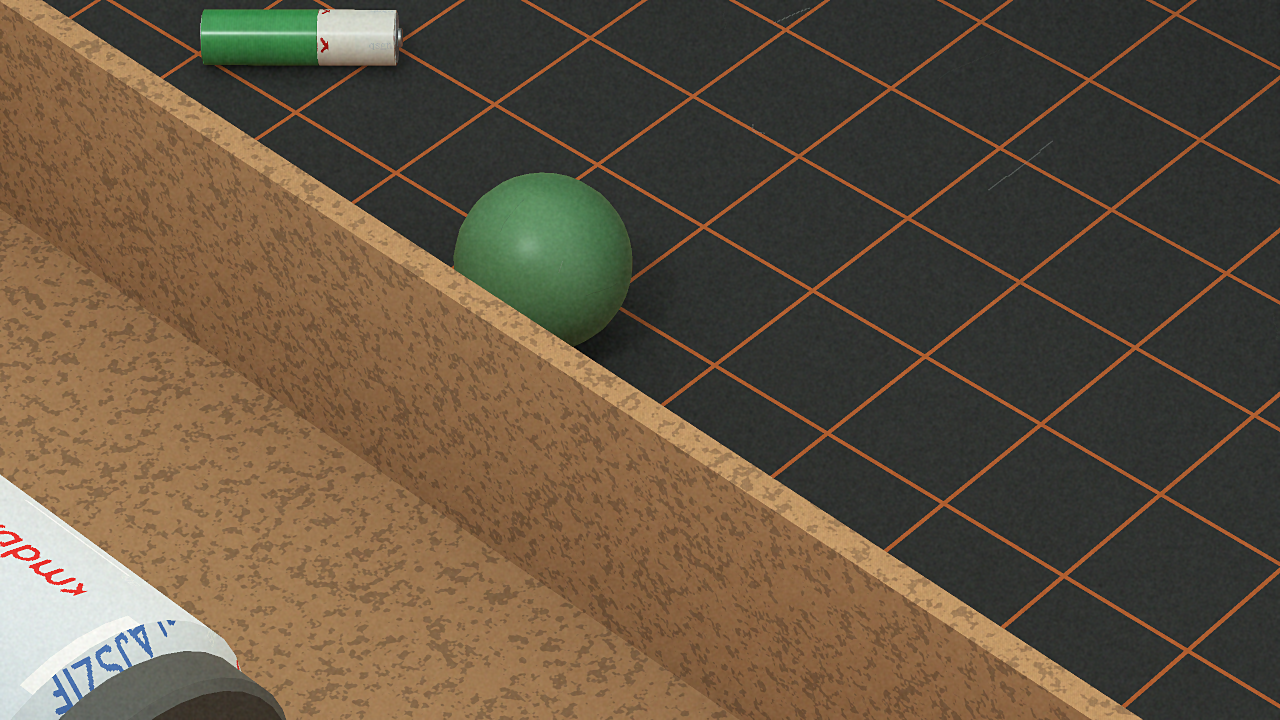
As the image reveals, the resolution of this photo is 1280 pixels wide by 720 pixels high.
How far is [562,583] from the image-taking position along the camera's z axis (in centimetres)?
113.2

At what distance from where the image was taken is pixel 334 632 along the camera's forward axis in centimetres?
112.9

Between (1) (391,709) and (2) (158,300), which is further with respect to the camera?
(2) (158,300)

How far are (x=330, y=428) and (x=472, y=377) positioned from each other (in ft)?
0.230

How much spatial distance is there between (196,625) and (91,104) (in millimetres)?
188

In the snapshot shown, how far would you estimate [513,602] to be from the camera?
3.723ft

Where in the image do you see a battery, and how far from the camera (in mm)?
[300, 37], 1273 mm

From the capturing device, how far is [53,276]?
4.002 ft

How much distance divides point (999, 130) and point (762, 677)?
0.725ft

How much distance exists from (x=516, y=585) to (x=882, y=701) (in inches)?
4.49

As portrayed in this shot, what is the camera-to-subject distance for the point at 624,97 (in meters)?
1.271

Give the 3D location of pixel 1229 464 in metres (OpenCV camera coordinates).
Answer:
(0.138, 0.024, 1.168)

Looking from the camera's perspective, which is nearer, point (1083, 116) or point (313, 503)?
point (313, 503)

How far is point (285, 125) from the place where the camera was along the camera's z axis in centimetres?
126.5

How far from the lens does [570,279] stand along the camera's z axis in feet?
3.848

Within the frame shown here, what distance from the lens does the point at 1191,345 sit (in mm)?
1199

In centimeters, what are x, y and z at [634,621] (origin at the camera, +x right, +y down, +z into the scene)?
(-0.1, 5.9, 111.8)

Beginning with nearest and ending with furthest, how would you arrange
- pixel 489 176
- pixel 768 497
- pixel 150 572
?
1. pixel 768 497
2. pixel 150 572
3. pixel 489 176
